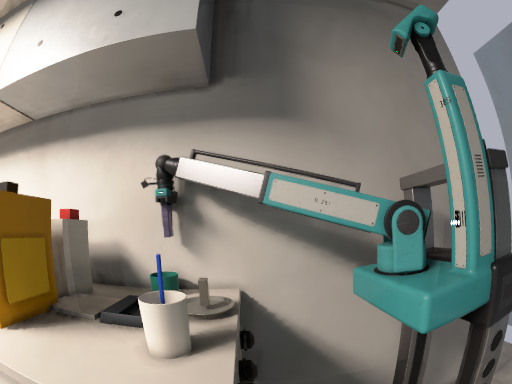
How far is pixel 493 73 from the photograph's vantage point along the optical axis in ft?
4.190

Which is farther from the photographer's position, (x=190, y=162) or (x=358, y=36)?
(x=358, y=36)

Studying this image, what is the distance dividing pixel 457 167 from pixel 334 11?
1.272 m

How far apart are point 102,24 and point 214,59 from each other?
56.0 centimetres

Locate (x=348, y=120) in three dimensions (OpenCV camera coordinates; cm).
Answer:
(42.8, -33.1, 102.8)

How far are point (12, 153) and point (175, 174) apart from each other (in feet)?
4.048

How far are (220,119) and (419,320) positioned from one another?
0.980 metres

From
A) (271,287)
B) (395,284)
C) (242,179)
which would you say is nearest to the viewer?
(395,284)

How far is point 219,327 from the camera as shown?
53.4 centimetres

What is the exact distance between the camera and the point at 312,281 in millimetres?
929

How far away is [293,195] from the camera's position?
0.641m

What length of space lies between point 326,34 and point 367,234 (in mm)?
1067

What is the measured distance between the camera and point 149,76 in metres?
0.868

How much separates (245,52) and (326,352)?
1467 millimetres

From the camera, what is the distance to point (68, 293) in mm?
607

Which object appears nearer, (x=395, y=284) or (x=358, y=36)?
(x=395, y=284)

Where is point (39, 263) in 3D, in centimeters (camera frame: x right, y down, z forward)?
(-63.3, 20.9, 48.1)

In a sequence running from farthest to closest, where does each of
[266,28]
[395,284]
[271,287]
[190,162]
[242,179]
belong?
[266,28] > [271,287] > [190,162] > [242,179] > [395,284]

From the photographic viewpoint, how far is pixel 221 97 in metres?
1.012

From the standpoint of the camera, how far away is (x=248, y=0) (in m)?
1.108

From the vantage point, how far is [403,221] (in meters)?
0.488

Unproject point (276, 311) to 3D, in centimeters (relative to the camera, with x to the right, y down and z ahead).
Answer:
(8.4, 49.1, 90.6)

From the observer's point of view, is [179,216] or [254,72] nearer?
[179,216]
